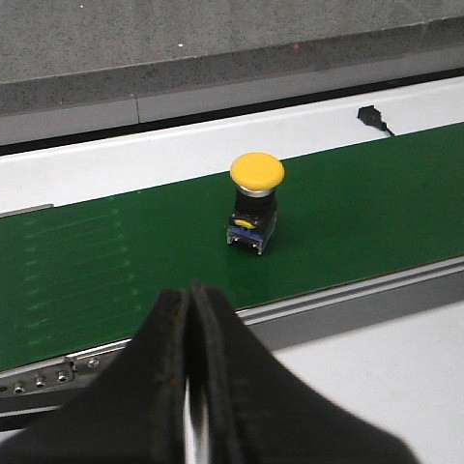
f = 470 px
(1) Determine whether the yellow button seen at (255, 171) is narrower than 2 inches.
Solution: yes
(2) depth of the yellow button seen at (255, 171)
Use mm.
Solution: 317 millimeters
